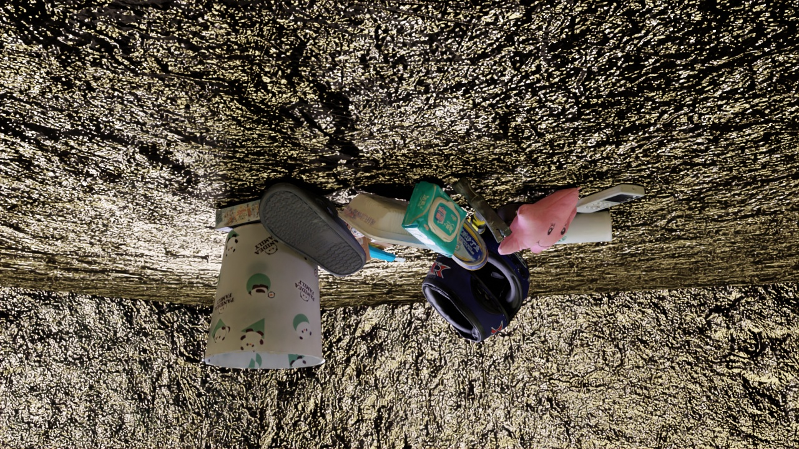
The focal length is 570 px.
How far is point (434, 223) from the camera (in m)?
0.993
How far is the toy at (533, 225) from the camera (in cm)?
107.7
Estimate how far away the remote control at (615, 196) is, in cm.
110.2
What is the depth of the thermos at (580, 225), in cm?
125.2
